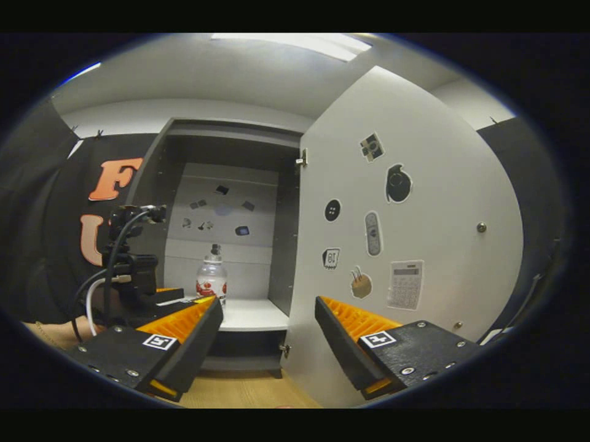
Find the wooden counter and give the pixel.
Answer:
[241, 393]

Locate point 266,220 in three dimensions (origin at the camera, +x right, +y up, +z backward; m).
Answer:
(-0.107, 0.004, -0.727)

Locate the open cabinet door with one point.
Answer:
(424,245)

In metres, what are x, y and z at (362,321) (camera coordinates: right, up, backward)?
(0.043, -0.068, -0.099)

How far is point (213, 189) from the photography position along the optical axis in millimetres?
681

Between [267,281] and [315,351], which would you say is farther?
[267,281]

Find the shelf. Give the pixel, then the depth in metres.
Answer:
(252, 316), 0.447 metres

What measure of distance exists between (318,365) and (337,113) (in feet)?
1.732

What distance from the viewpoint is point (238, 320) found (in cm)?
40.6

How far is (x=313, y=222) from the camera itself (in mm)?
370

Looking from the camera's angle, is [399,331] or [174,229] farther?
[174,229]

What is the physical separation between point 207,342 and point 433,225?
8.08 inches

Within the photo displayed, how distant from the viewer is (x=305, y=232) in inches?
15.73

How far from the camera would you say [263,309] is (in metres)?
0.518

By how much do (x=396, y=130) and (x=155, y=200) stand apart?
0.550m

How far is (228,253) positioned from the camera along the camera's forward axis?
649 millimetres

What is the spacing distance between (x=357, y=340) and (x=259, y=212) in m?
0.678

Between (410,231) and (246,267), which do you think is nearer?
(410,231)

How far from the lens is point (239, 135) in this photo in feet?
1.540

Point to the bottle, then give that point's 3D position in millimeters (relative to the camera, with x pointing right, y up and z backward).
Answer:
(211,279), at (-144, -118, -305)

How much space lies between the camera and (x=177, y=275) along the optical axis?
564 millimetres
